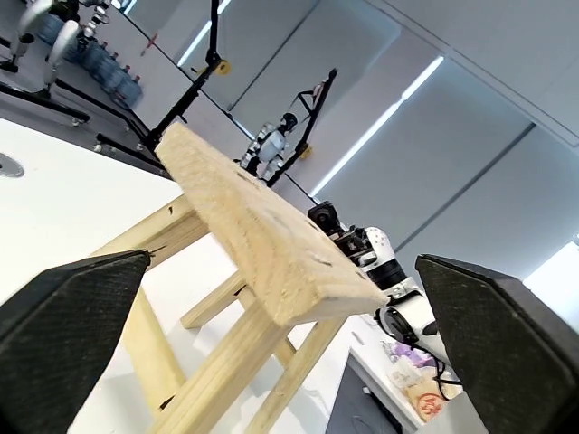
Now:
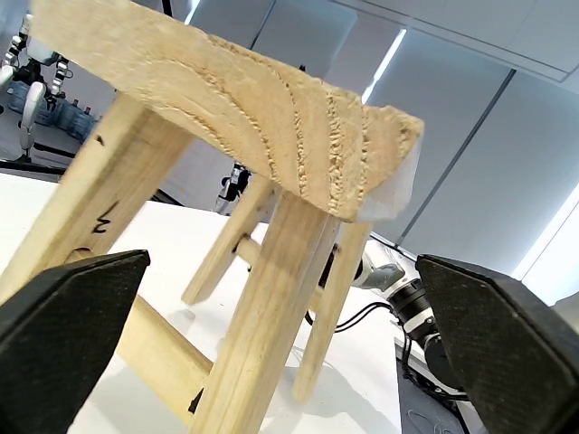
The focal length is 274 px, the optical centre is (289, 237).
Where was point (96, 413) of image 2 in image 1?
hidden
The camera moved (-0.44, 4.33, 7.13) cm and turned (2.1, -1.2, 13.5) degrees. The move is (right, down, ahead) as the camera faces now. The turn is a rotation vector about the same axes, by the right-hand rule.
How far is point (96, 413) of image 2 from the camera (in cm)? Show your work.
In image 1: hidden, so can't triangulate
Estimated depth ≈ 20.2 cm
